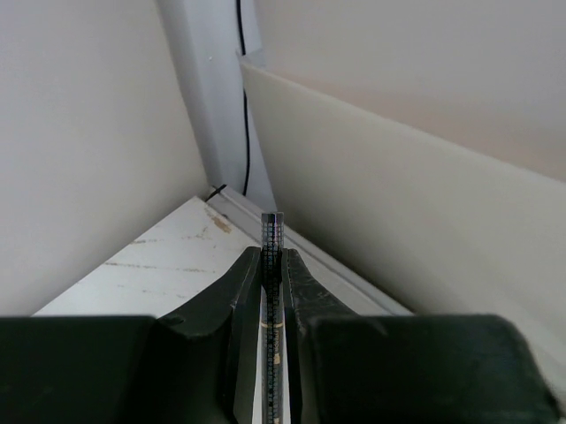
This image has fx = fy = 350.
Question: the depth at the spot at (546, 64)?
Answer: about 18.2 centimetres

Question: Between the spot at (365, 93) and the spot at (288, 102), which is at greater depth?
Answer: the spot at (288, 102)

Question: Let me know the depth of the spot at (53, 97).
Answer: about 27.7 centimetres

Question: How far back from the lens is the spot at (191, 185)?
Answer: about 44.3 centimetres

